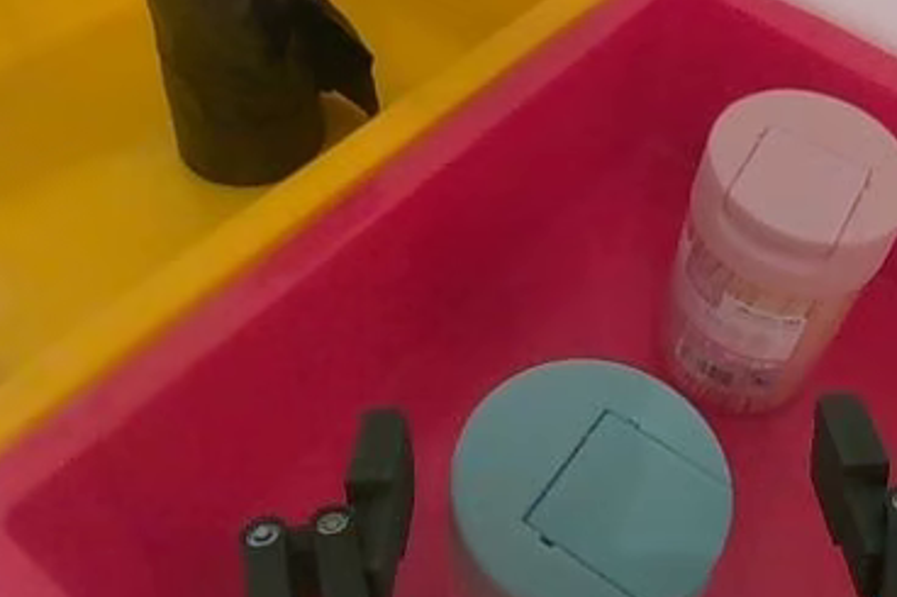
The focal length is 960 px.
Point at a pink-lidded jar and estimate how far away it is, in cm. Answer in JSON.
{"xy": [805, 186], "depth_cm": 21.8}
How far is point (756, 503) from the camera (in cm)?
25.3
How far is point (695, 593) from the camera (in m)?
0.156
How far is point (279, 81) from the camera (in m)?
0.275
